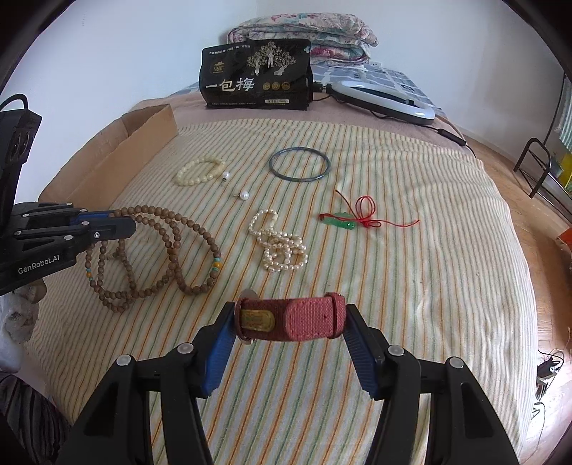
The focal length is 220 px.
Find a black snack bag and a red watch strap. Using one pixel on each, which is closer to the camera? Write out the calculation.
Black snack bag: pixel (251, 73), depth ≈ 32.2 cm
Red watch strap: pixel (306, 318), depth ≈ 9.2 cm
Comparison: 9.2 < 32.2
Closer to the camera: red watch strap
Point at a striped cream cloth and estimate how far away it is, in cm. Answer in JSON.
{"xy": [445, 286], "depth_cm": 15.2}
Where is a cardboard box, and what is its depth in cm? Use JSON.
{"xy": [118, 152], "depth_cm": 20.4}
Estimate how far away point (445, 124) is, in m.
0.371
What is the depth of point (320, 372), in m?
0.125
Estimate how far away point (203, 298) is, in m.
0.156
